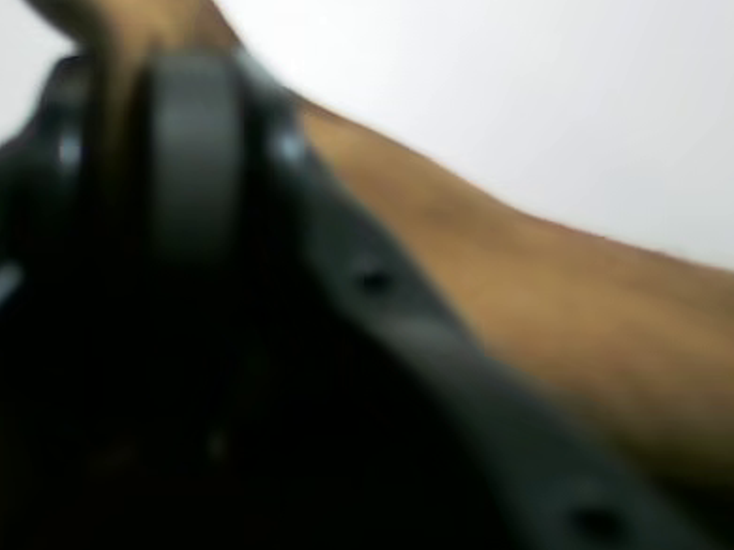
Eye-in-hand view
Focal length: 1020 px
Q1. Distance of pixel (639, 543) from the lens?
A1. 68 millimetres

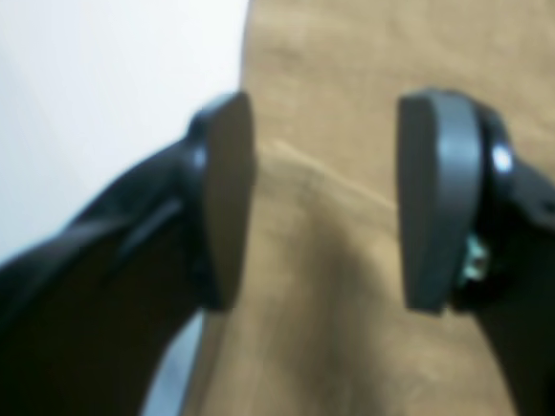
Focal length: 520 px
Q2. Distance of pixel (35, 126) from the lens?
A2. 207 millimetres

